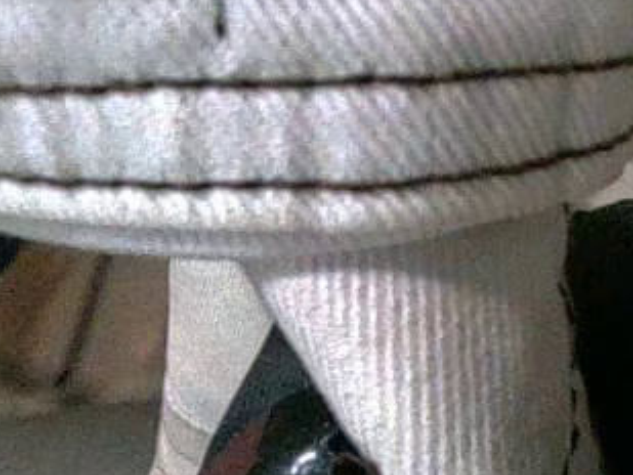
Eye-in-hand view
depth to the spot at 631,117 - 6 cm
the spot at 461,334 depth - 6 cm
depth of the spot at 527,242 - 6 cm
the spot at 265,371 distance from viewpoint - 7 cm
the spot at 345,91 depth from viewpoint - 5 cm
